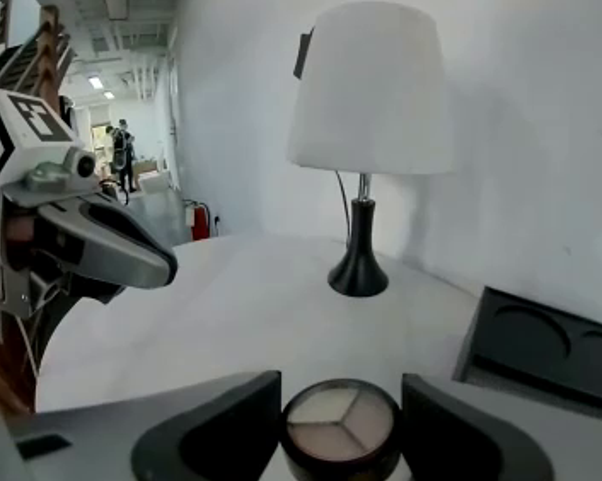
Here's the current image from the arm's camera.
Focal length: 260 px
[request] Check whether the distance from the camera to the small round compact near (341,435) exceeds 7 inches.
[reply] no
[request] What depth does the camera see the spot at (401,186) at? Use inches. Leave out the unit.
[reply] 16.7
[request] Which one is more distant from the lens: the spot at (418,369) or the spot at (340,256)?
[reply] spot at (340,256)
[request] How far back from the lens is the spot at (166,273)? Use inches. Leave out the unit.
[reply] 7.1
[request] Out of the spot at (403,364) and the spot at (234,249), which one is the farther away?
[reply] spot at (234,249)
[request] So how far away from us is the spot at (416,62) in this picture? Use inches. Leave out the unit.
[reply] 7.9
[request] Give an estimate of the distance between the small round compact near (341,435) and the spot at (403,364). Use inches. Leave out the unit.
[reply] 8.2
